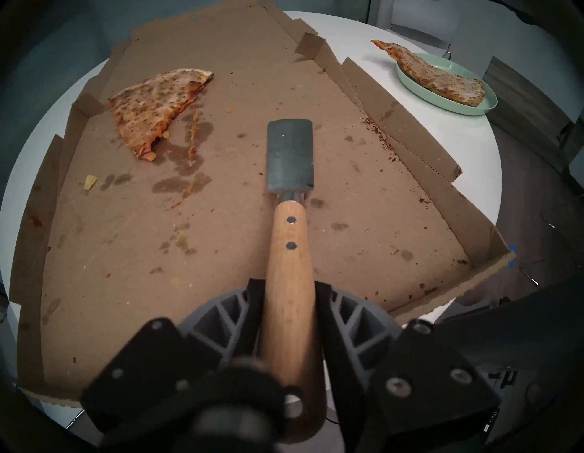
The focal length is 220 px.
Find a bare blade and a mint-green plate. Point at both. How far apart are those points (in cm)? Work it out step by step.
Bare blade: pixel (290, 154), depth ~ 22.3 cm
Mint-green plate: pixel (487, 104), depth ~ 29.6 cm
Difference across the image ~ 34.9 cm
Depth difference = 29.6 - 22.3 = 7.3 cm
Distance = sqrt(difference across the image**2 + depth difference**2) = sqrt(34.9**2 + 7.3**2) = 35.7 cm
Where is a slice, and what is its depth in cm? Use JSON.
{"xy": [144, 109], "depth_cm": 28.1}
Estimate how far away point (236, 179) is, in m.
0.228
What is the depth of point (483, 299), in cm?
85.9
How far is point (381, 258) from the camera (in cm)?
18.4
